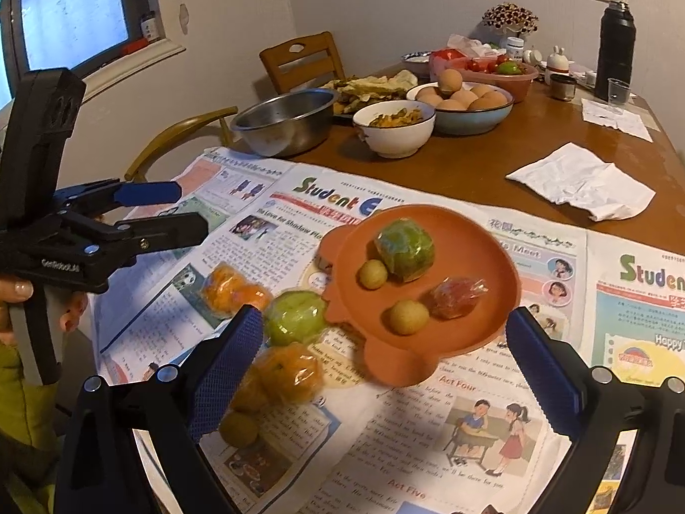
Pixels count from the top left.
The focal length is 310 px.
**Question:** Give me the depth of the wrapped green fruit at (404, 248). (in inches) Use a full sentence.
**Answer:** Measured from the camera, the wrapped green fruit at (404, 248) is 9.1 inches away.

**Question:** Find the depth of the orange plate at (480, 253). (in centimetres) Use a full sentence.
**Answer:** The orange plate at (480, 253) appears at a camera distance of 24.9 centimetres.

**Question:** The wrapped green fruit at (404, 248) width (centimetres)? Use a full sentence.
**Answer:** A gripper closing on the wrapped green fruit at (404, 248) needs an opening of about 4.1 centimetres.

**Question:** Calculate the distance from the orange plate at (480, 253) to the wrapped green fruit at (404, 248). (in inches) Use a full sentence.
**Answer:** The distance separating the orange plate at (480, 253) and the wrapped green fruit at (404, 248) is roughly 2.7 inches.

